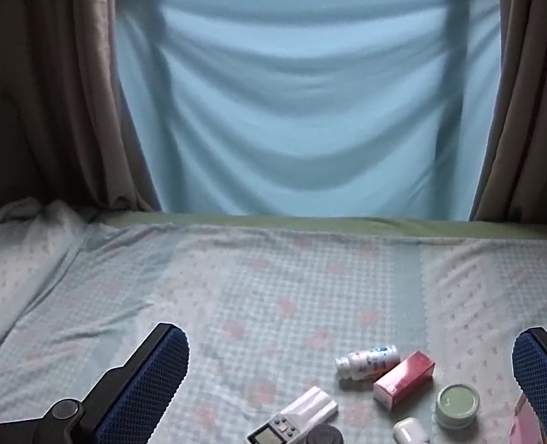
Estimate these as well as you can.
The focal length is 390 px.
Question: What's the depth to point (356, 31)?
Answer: 98.8cm

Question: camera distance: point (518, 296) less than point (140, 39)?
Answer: Yes

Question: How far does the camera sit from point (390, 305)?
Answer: 74.7cm

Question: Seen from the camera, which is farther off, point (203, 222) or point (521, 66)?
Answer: Point (203, 222)

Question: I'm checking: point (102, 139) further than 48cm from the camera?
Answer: Yes

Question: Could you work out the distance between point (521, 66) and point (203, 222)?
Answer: 93.0cm

